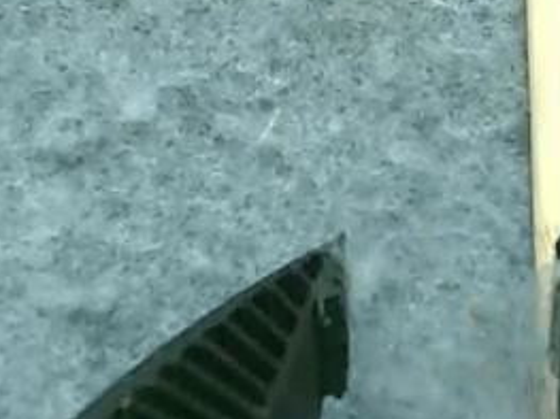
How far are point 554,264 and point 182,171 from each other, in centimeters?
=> 5.6
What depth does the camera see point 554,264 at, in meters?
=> 0.126
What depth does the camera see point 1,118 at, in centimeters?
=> 15.2
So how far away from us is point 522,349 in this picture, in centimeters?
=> 13.3
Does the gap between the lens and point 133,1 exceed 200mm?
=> no
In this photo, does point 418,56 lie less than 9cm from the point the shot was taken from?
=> no
